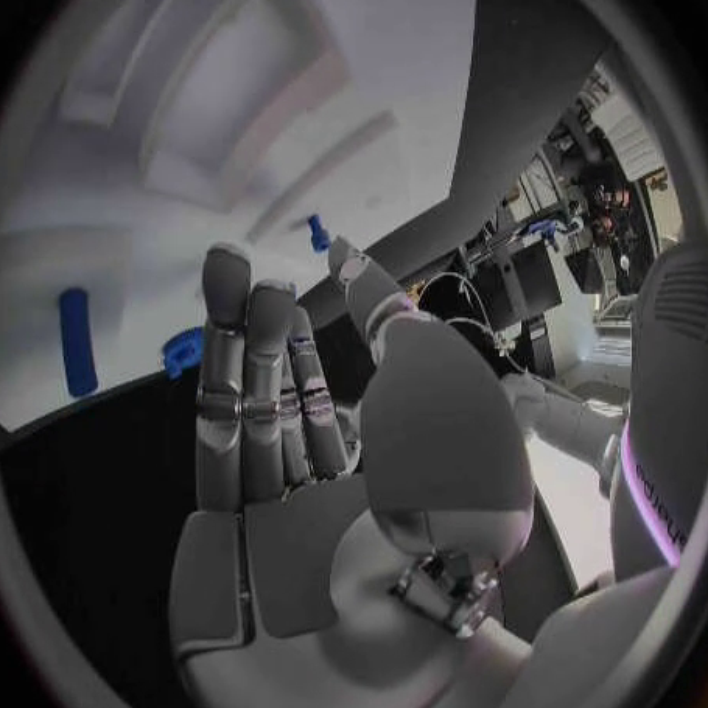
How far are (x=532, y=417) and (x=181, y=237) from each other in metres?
0.555

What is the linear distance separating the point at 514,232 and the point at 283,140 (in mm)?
1227

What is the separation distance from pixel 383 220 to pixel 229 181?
162mm

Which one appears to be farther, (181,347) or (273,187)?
(181,347)

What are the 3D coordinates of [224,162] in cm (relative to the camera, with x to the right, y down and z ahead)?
(-5.7, -6.8, 6.7)

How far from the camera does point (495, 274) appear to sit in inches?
39.65

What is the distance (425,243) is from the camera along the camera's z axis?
380 millimetres

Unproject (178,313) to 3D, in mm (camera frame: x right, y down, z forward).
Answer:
(-156, -29, 145)

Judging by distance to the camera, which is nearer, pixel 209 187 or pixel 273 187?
pixel 209 187

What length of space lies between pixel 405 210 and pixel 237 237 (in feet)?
0.563

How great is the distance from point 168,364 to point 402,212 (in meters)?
0.300

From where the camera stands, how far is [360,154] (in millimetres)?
104

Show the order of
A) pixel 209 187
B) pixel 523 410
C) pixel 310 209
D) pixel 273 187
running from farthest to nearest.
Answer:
pixel 523 410 → pixel 310 209 → pixel 273 187 → pixel 209 187

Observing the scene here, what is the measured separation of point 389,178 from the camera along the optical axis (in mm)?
138

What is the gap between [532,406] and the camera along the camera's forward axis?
33.8 cm

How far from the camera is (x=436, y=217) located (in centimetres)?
27.0

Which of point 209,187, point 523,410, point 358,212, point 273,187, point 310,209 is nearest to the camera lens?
point 209,187

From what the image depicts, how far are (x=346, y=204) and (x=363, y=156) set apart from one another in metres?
0.041

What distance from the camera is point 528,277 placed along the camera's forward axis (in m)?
0.884

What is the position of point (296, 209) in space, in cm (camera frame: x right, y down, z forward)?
(-3.8, -7.7, 12.4)

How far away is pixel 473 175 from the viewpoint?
18.4 centimetres

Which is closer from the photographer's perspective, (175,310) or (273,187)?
(273,187)

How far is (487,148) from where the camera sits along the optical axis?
14.1cm
